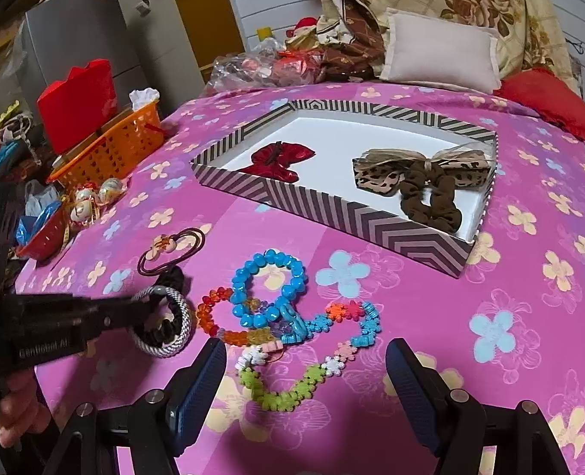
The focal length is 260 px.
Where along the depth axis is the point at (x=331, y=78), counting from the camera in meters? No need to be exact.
0.81
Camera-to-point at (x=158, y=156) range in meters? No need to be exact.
0.52
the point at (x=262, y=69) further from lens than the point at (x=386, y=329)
Yes.
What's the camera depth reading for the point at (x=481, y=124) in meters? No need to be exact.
0.34
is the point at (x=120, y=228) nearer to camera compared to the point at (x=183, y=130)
Yes.
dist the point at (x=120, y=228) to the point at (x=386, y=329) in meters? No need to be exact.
0.37
